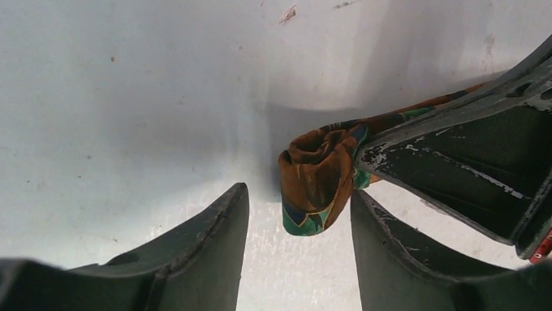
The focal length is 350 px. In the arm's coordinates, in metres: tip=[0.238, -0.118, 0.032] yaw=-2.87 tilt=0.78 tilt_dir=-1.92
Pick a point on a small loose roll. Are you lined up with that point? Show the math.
Small loose roll: at (313, 176)
Spot straight below the gripper: (295, 194)
Error right in the image: about 0.008 m
Error up in the image: about 0.008 m
Image right, in the arm's axes = (cos(yaw), sin(yaw)) = (cos(-2.87), sin(-2.87)) = (-0.963, -0.268)
Image up, in the arm's axes = (-sin(yaw), cos(yaw)) = (0.268, -0.963)
Move = error right * image right + error up * image up = 0.008 * (-0.963, -0.268) + 0.008 * (0.268, -0.963) = (-0.006, -0.010) m
Goal = tip + move = (0.238, -0.118) + (-0.006, -0.010) = (0.232, -0.128) m
Distance to move = sqrt((-0.006)^2 + (-0.010)^2) = 0.012 m
Lined up (within 0.02 m)? 0.012 < 0.02, so yes
